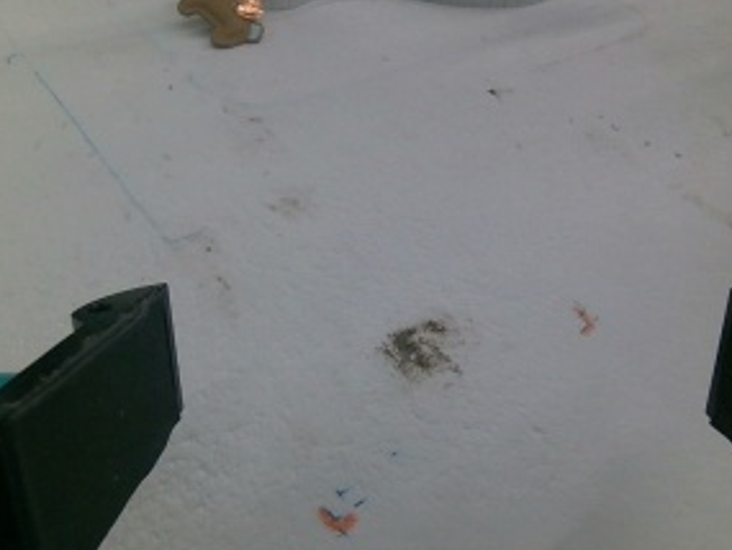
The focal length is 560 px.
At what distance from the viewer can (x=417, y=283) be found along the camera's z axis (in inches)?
7.04

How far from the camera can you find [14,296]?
0.535 feet

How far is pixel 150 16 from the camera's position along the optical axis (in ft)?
0.942

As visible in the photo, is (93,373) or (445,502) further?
(445,502)

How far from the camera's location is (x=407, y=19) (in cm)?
31.3

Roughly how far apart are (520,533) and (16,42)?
0.290m

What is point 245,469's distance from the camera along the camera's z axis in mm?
134

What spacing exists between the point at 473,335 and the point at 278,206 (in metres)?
0.083

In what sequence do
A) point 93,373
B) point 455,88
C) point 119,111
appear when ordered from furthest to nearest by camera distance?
point 455,88, point 119,111, point 93,373

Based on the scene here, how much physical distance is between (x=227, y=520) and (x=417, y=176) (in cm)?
14.1

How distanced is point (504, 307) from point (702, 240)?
0.092 meters

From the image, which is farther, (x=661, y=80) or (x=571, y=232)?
(x=661, y=80)

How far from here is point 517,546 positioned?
0.126 m

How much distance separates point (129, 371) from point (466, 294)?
0.119 m

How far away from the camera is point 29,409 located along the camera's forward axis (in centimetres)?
5.8

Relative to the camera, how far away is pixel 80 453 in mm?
67

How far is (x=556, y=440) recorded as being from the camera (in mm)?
145

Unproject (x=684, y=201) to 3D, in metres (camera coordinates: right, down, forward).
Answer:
(0.130, -0.030, 0.221)

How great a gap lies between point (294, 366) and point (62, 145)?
0.133 meters

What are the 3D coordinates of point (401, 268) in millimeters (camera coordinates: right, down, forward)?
(12, -2, 183)

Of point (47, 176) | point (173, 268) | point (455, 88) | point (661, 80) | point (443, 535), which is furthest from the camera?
point (661, 80)

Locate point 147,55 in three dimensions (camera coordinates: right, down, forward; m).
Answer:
(-0.102, -0.103, 0.262)

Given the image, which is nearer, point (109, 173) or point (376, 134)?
point (109, 173)
